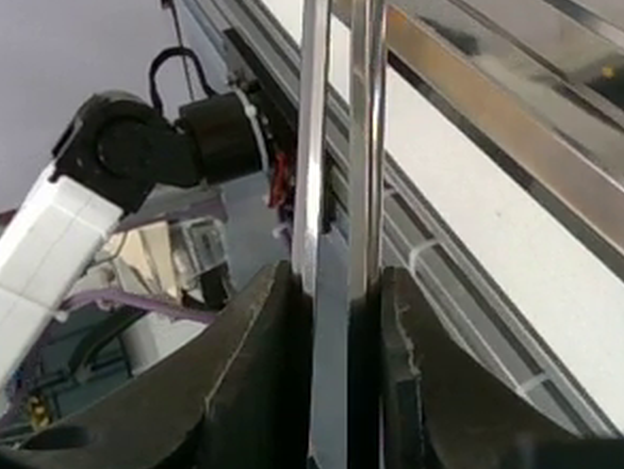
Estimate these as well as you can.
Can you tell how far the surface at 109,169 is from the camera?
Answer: 22.0 inches.
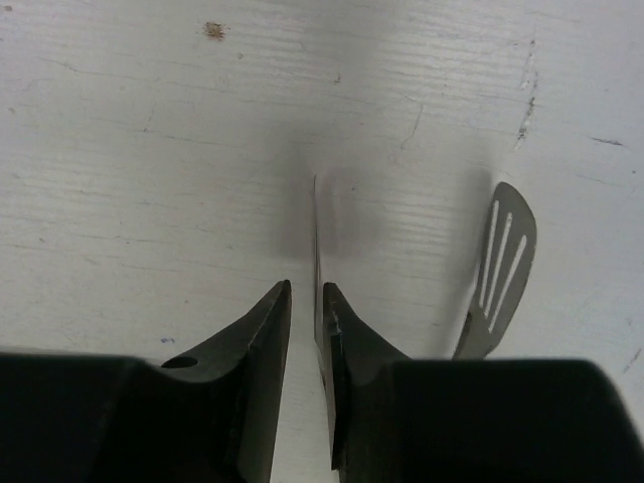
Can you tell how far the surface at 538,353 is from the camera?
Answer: 7.4 inches.
